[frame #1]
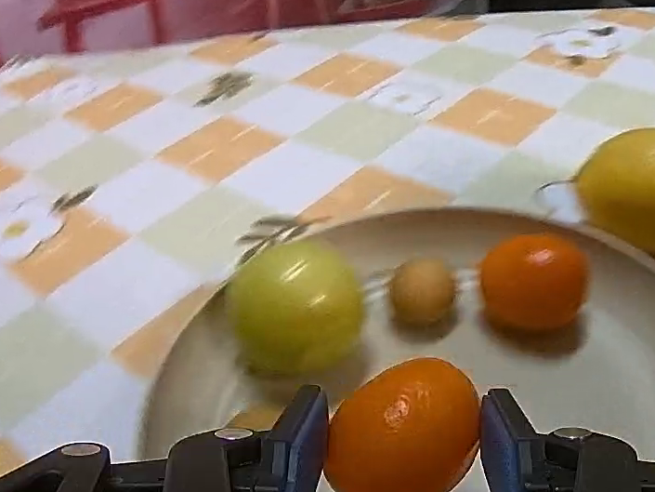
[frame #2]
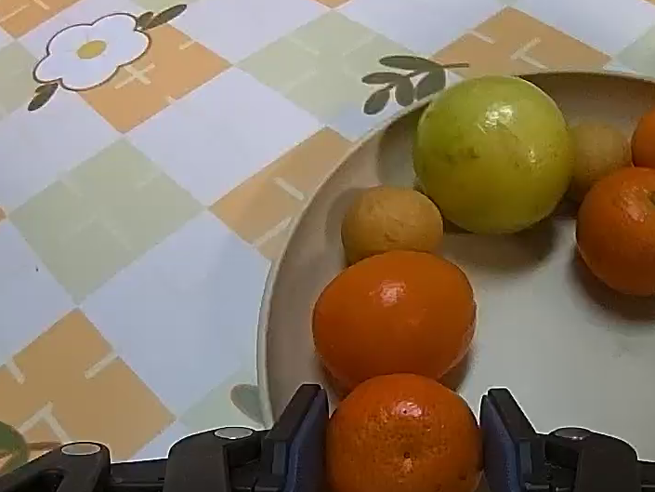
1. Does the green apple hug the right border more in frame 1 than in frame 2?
no
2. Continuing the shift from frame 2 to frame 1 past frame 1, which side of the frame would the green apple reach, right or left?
left
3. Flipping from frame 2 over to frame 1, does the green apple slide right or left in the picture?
left
